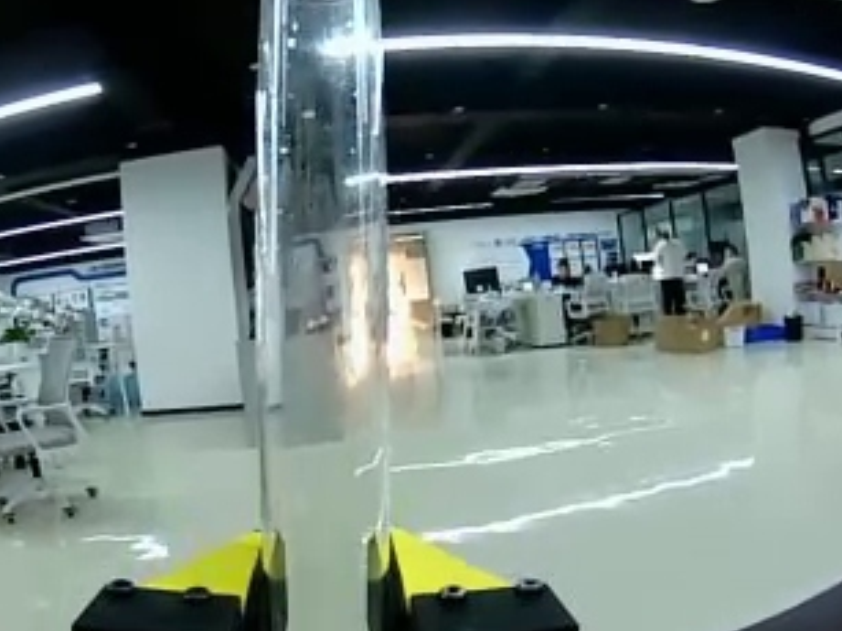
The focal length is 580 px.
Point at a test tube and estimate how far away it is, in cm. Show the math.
Location: (325, 322)
Edges: (259, 390), (388, 390)
Apparent size = 388 - 259 = 129 px
Physical size: about 2.3 cm
Distance = focal length * physical size / apparent size = 580 * 2.3 / 129 = 10.3 cm
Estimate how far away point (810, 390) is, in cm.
314.4
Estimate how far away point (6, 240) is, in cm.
527.7
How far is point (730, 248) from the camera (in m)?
5.336
